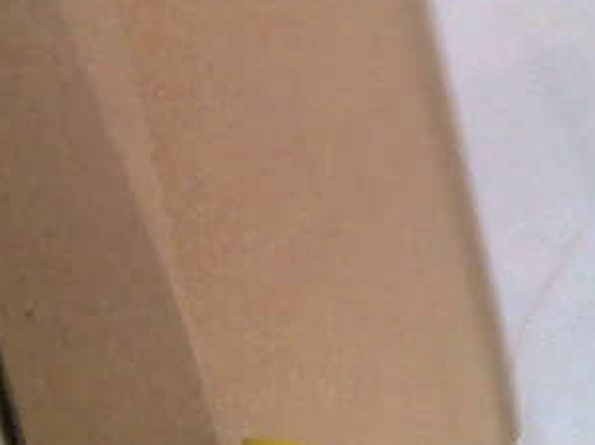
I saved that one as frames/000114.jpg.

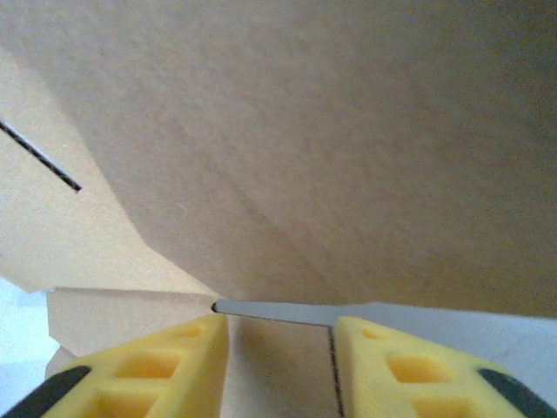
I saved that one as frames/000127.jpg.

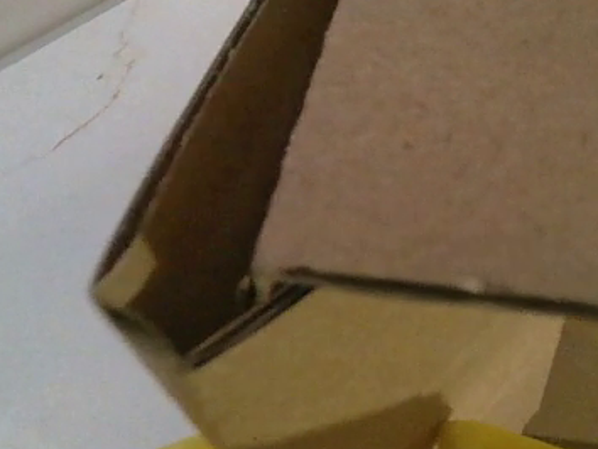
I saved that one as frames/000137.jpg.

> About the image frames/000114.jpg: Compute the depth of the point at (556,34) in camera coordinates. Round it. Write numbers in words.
Fifty-nine centimetres
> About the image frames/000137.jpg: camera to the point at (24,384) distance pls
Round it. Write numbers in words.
Twenty-two centimetres
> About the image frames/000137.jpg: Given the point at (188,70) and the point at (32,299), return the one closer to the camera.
The point at (32,299)
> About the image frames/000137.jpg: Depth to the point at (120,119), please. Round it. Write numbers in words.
Twenty-nine centimetres
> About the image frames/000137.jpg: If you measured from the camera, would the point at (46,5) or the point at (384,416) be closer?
The point at (384,416)
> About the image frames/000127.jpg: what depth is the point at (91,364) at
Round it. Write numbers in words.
Six centimetres
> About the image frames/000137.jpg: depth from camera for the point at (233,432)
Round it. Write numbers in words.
Six centimetres
